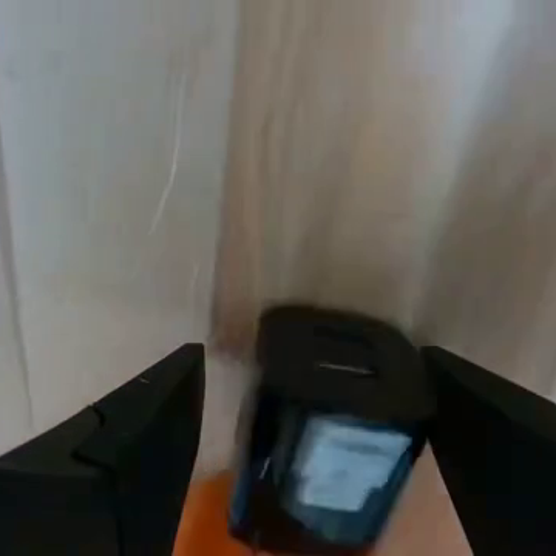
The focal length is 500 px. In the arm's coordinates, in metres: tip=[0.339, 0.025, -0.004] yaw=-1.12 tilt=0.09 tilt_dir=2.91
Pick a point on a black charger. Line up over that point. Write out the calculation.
Black charger: at (328, 425)
Where the gripper would land: (312, 365)
Offset right in the picture: about 0.002 m
Offset up in the picture: about 0.004 m
Picture right, in the arm's axes = (cos(yaw), sin(yaw)) = (cos(-1.12), sin(-1.12)) = (0.436, -0.900)
Picture up, in the arm's axes = (-sin(yaw), cos(yaw)) = (0.900, 0.436)
Move = offset right * picture right + offset up * picture up = 0.002 * (0.436, -0.900) + 0.004 * (0.900, 0.436) = (0.004, 0.000) m
Target = tip + move = (0.339, 0.025) + (0.004, 0.000) = (0.343, 0.025) m
Length of the move = sqrt(0.004^2 + 0.000^2) = 0.004 m
Lined up already (within 0.02 m)? 0.004 < 0.02, so yes
